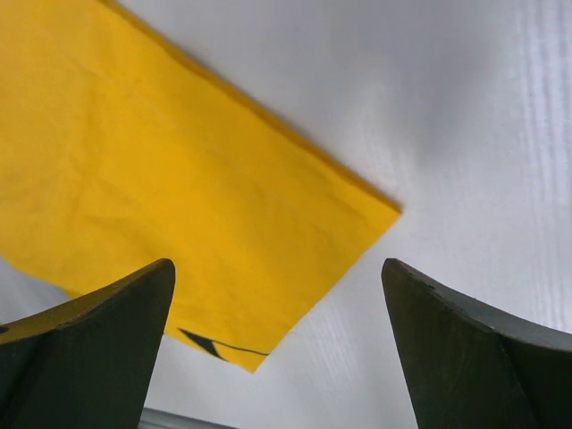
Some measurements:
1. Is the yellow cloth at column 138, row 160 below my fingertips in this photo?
no
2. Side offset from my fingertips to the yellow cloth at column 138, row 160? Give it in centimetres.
left by 10.5
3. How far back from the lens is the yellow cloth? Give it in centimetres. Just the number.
25.7
